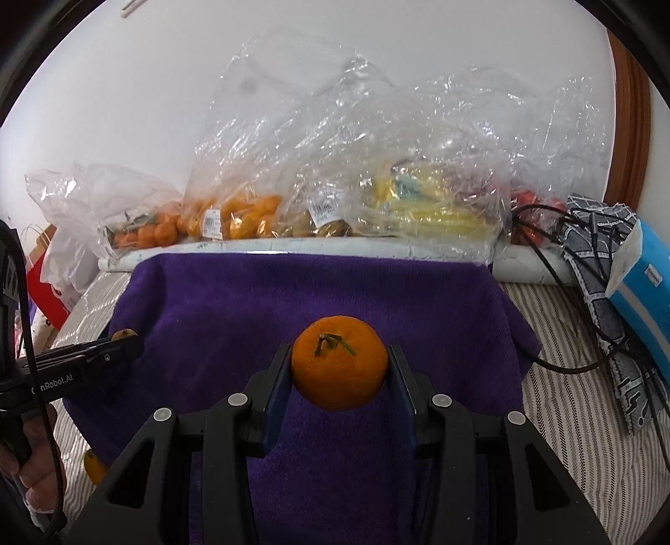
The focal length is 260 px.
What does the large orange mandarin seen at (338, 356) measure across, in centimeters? From the image, the width of the large orange mandarin seen at (338, 356) is estimated at 3.9 cm.
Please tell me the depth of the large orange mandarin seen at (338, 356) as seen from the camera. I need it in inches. The z-distance from the camera to the large orange mandarin seen at (338, 356) is 3.8 in.
